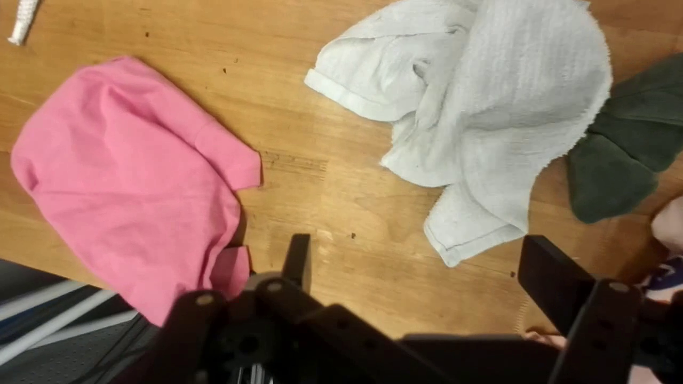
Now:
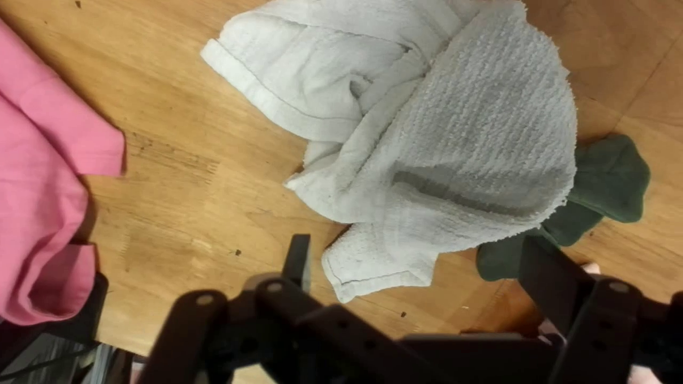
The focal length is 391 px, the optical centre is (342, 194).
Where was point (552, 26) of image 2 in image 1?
out of view
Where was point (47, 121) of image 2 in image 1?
[211, 153]
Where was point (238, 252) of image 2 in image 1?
[353, 235]
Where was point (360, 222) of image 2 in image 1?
[449, 184]
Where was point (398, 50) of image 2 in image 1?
[447, 36]
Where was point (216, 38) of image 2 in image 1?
[313, 67]
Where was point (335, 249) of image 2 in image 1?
[433, 215]
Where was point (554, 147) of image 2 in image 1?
[583, 53]
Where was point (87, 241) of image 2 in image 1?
[242, 244]
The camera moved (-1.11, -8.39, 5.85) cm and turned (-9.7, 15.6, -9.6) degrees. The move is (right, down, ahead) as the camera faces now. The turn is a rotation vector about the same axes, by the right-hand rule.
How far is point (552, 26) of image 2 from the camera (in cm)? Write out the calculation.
In image 1: out of view, so can't triangulate
Depth ≈ 26.6 cm
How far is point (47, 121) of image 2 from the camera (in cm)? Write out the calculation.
In image 1: (211, 153)
Lens distortion: small
Without the rotation = (211, 153) rotated by (9.7, -15.6, 9.6) degrees = (86, 37)
Shift in y = 37 − 121 = -84 px
Pixels from centre = 37 − 194 = -157 px
Depth = (focal length × move down − pixels from centre × move ahead) ÷ shift = (391 × (-8.39) − (-157) × 5.85) ÷ (-84) = (-3280.49 − (-918.45)) ÷ (-84) = -2362.04 ÷ (-84) = 28.1 cm
